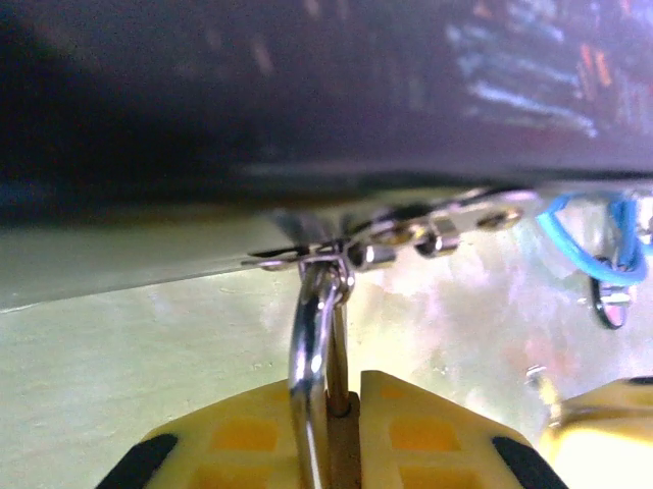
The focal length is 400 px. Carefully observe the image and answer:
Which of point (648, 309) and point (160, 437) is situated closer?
point (160, 437)

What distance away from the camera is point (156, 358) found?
0.303 ft

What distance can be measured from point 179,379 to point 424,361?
8.8 cm

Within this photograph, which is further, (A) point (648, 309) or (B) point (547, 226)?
(A) point (648, 309)

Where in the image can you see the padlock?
(303, 357)

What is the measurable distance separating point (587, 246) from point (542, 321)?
8.4cm

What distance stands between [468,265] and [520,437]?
11.5cm

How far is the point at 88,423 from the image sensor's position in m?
0.082

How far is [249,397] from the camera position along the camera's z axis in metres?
0.077

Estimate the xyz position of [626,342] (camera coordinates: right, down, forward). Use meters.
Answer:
(0.199, 0.065, 0.263)

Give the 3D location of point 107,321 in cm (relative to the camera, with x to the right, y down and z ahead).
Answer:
(-4.8, 1.7, 8.8)

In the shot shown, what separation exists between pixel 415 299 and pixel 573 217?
159mm

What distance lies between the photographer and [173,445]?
6.1cm

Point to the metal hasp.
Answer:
(408, 230)

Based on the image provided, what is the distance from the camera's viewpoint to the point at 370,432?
0.210ft

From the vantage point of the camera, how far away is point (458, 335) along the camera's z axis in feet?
0.522

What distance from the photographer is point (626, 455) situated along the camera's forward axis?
0.097 m

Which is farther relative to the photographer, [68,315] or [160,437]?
[68,315]

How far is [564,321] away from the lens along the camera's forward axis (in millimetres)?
216
